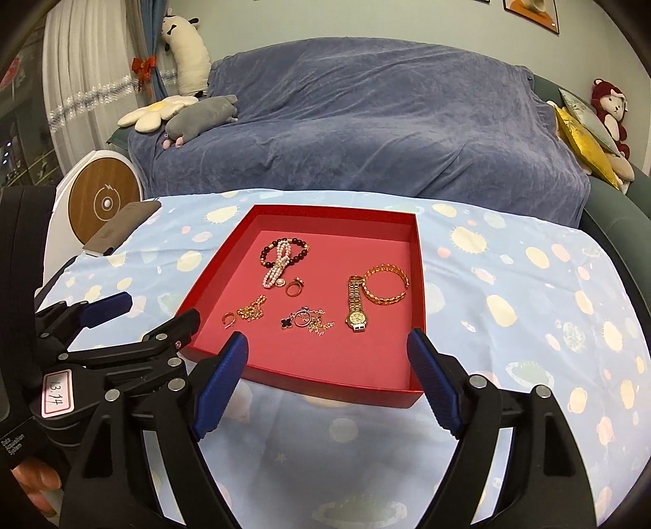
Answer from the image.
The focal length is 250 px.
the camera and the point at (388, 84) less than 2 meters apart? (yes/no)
yes
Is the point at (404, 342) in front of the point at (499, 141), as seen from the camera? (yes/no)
yes
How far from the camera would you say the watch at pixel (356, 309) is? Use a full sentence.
The z-distance from the camera to the watch at pixel (356, 309) is 0.270 meters.
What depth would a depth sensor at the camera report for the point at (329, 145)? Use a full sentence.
In camera coordinates, the point at (329, 145) has a depth of 0.816 meters.
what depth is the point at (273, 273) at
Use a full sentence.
The point at (273, 273) lies at roughly 0.307 meters from the camera.
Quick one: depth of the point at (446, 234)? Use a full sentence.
The point at (446, 234) is at a depth of 0.364 meters.
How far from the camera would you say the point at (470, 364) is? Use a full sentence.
In camera coordinates, the point at (470, 364) has a depth of 0.210 meters.
